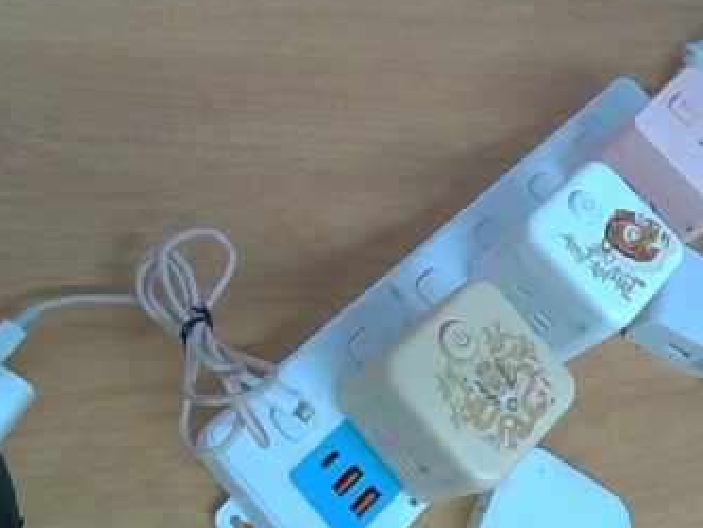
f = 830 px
the surface at <530, 178> range from camera (cm): 39.8
the surface at <518, 163> depth from viewpoint (cm): 39.8
the surface at <378, 81> to the surface at <450, 429> depth separation (cm): 15.4
